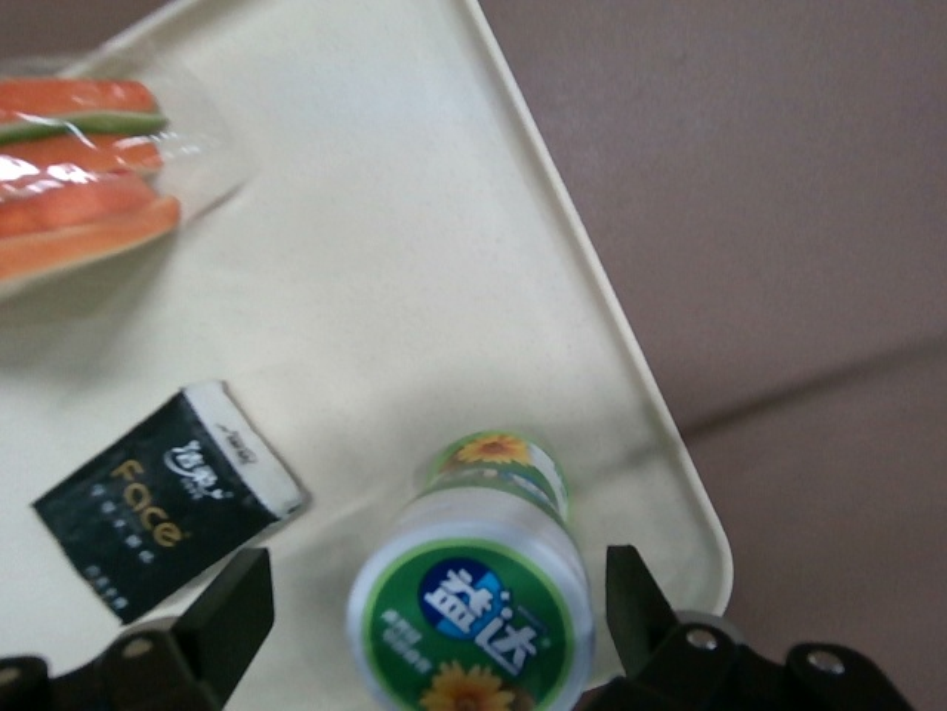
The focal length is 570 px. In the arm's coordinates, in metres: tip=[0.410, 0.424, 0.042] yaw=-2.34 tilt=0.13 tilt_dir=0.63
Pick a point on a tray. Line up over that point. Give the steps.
Tray: at (395, 295)
Going straight down, the gripper lands at: (444, 552)
Offset right in the picture ~ -0.025 m
Offset up in the picture ~ 0.069 m
Picture right, in the arm's axes = (cos(yaw), sin(yaw)) = (cos(-2.34), sin(-2.34)) = (-0.696, -0.718)
Picture up, in the arm's axes = (-sin(yaw), cos(yaw)) = (0.718, -0.696)
Move = offset right * picture right + offset up * picture up = -0.025 * (-0.696, -0.718) + 0.069 * (0.718, -0.696) = (0.067, -0.030) m
New position = tip + move = (0.410, 0.424) + (0.067, -0.030) = (0.477, 0.394) m
Distance to move = sqrt(0.067**2 + (-0.030)**2) = 0.073 m
Lined up to begin with (within 0.02 m)? 0.073 >= 0.02, so no
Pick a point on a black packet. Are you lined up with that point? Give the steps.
Black packet: at (166, 502)
Going straight down, the gripper lands at: (444, 552)
Offset right in the picture ~ -0.096 m
Offset up in the picture ~ 0.004 m
Picture right, in the arm's axes = (cos(yaw), sin(yaw)) = (cos(-2.34), sin(-2.34)) = (-0.696, -0.718)
Picture up, in the arm's axes = (-sin(yaw), cos(yaw)) = (0.718, -0.696)
Move = offset right * picture right + offset up * picture up = -0.096 * (-0.696, -0.718) + 0.004 * (0.718, -0.696) = (0.070, 0.066) m
New position = tip + move = (0.410, 0.424) + (0.070, 0.066) = (0.480, 0.490) m
Distance to move = sqrt(0.070**2 + 0.066**2) = 0.096 m
Lined up (within 0.02 m)? 0.096 >= 0.02, so no
